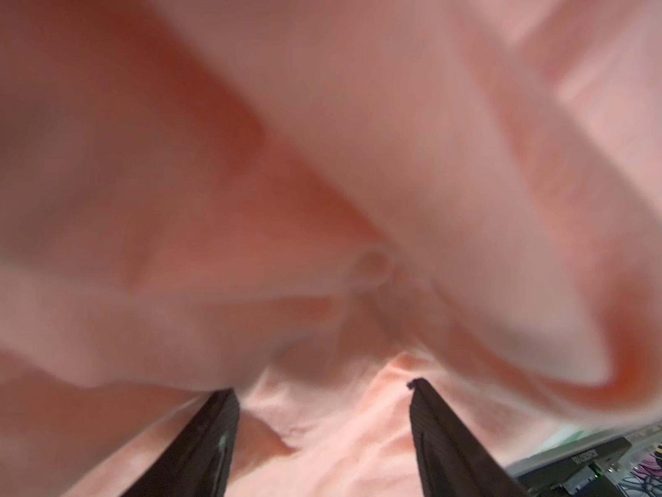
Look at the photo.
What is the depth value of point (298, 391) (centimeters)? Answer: Maybe 8.8 centimeters.
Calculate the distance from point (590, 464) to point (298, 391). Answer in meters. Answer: About 0.401 meters apart.
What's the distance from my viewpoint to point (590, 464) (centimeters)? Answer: 30.8 centimeters from the camera.
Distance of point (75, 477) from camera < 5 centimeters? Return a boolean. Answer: false
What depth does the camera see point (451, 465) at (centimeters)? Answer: Approximately 6.9 centimeters.
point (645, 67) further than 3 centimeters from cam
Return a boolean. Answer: true
